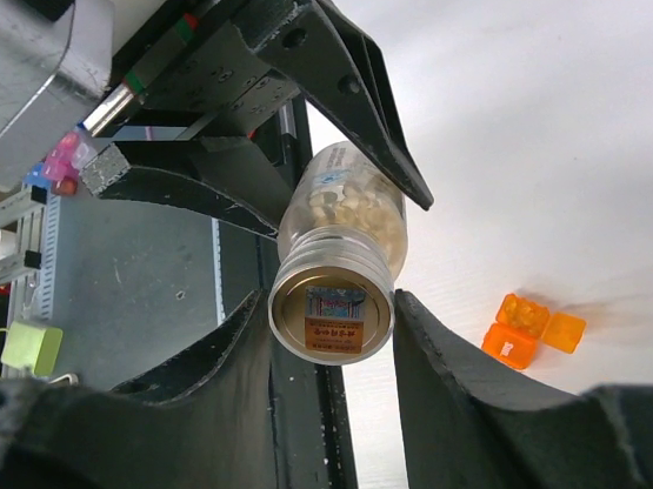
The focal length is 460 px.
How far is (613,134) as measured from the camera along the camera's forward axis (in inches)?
15.96

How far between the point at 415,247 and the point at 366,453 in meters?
0.21

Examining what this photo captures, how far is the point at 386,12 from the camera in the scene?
56.5cm

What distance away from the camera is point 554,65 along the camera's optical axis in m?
0.45

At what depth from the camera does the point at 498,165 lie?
44.9 centimetres

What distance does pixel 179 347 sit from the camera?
1.924ft

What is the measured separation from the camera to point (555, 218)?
0.41 m

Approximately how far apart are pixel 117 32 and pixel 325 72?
0.201ft

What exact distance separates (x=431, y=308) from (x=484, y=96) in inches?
8.93

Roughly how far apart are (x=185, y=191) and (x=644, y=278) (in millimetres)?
370

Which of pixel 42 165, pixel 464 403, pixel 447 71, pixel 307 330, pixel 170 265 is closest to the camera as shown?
pixel 464 403

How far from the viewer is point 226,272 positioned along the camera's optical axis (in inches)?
22.79

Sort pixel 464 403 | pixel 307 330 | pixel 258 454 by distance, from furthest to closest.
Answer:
1. pixel 307 330
2. pixel 258 454
3. pixel 464 403

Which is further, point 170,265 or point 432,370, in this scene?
point 170,265

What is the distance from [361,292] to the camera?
13.8 cm

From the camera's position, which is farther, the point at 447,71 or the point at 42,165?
the point at 42,165

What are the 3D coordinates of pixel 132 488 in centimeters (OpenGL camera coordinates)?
(-2.2, -2.7, -5.1)

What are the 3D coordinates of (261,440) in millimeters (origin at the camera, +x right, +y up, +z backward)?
(-16, -48, -112)

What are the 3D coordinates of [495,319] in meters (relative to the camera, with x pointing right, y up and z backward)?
(0.149, -0.066, -0.400)

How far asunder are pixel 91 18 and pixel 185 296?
1.748ft

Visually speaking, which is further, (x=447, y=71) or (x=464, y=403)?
(x=447, y=71)

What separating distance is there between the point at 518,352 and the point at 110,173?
343mm

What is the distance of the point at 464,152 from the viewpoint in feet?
1.54
